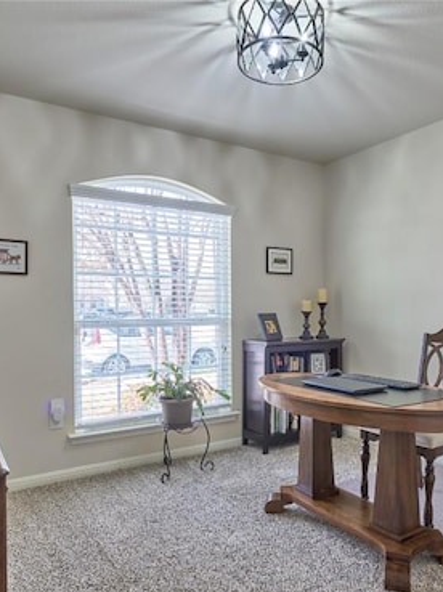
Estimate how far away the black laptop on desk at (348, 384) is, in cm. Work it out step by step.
Edges: (307, 378), (382, 392)
Real size ≈ 36.2 cm
Size in pixels = √((382 - 307)² + (392 - 378)²) = 76 px
Focal length ≈ 500 px
Distance = focal length · real size / size in pixels = 500 · 36.2 / 76 = 238.2 cm
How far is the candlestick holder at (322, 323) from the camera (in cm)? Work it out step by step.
Edges: (320, 302), (322, 339)
Real size ≈ 32.1 cm
Size in pixels = √((322 - 320)² + (339 - 302)²) = 37 px
Distance = focal length · real size / size in pixels = 500 · 32.1 / 37 = 433.8 cm
